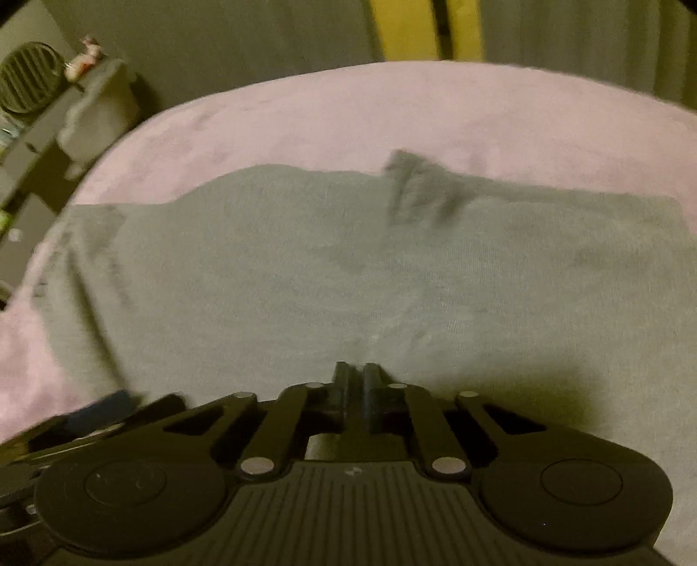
Out of the spot at pixel (x=124, y=82) and the spot at pixel (x=418, y=424), the one further from the camera is the spot at pixel (x=124, y=82).
Comparing the spot at pixel (x=393, y=141) with the spot at pixel (x=212, y=439), the nearer to the camera is the spot at pixel (x=212, y=439).
The spot at pixel (x=262, y=503) sits 0.046 meters from the camera.
The actual distance between the spot at pixel (x=262, y=503) and the spot at pixel (x=625, y=172) is close to 0.341 meters.
The spot at pixel (x=625, y=172) lies at roughly 0.205 meters from the camera.
The camera is separated from the spot at pixel (x=94, y=287) by 0.250 meters.
